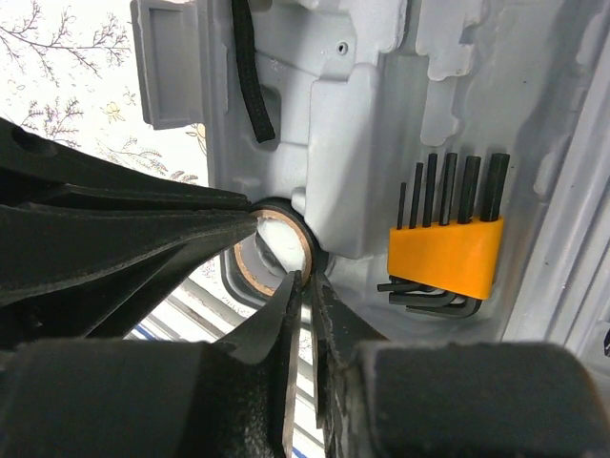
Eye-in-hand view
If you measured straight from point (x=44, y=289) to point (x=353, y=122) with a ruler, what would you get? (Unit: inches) Straight line: 3.7 in.
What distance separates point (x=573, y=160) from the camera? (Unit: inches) That's 3.7 in.
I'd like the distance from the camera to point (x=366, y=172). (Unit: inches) The camera is 5.0 in from point (x=366, y=172).
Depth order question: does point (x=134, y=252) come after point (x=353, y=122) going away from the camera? No
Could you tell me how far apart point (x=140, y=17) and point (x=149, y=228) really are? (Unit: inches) roughly 2.7 in
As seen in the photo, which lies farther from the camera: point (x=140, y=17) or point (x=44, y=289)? Point (x=140, y=17), I'd say.
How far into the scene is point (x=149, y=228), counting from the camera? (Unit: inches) Looks like 4.1 in.
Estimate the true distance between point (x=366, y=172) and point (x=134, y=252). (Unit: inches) It's about 3.0 in.
